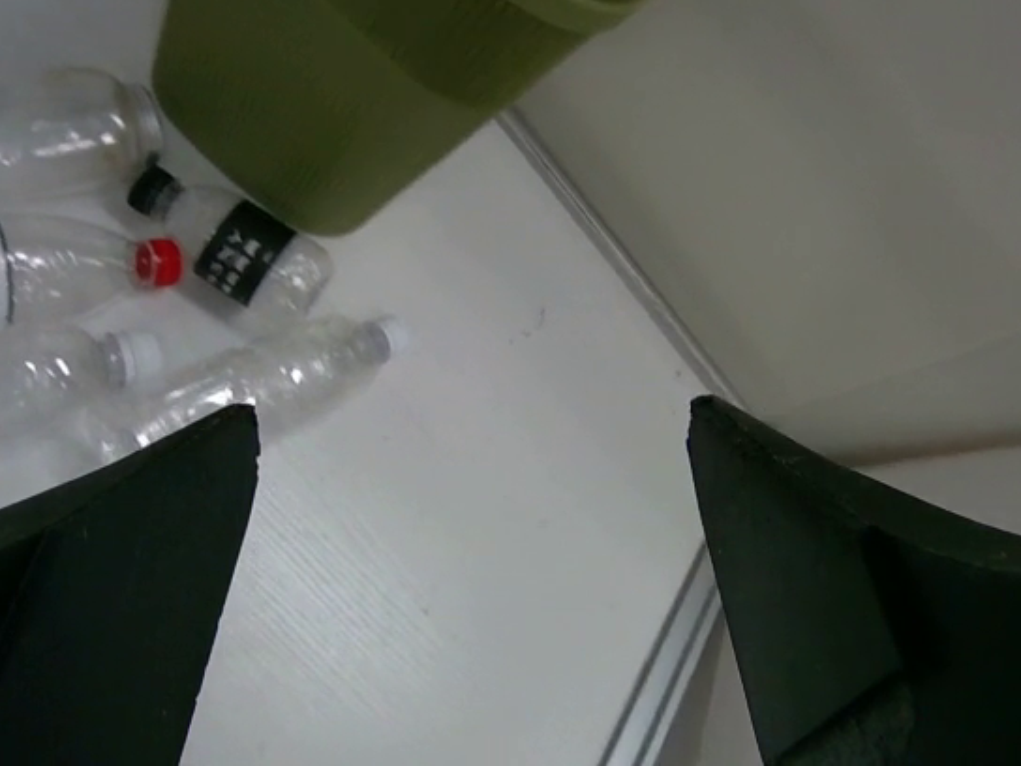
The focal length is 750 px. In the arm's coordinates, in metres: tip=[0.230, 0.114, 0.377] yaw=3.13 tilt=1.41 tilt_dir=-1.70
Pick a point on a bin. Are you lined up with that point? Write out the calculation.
Bin: at (346, 74)
Spot straight below the gripper: (127, 611)
Error right in the image ≈ 0.026 m
Error up in the image ≈ 0.267 m
Image right, in the arm's axes = (cos(yaw), sin(yaw)) = (cos(3.13), sin(3.13)) = (-1.000, 0.012)
Image up, in the arm's axes = (-sin(yaw), cos(yaw)) = (-0.012, -1.000)
Move = error right × image right + error up × image up = 0.026 × (-1.000, 0.012) + 0.267 × (-0.012, -1.000) = (-0.029, -0.267) m
New position = tip + move = (0.230, 0.114) + (-0.029, -0.267) = (0.201, -0.153) m
Distance to move = √((-0.029)² + (-0.267)²) = 0.269 m
Lined up (within 0.02 m)? 0.269 ≥ 0.02, so no
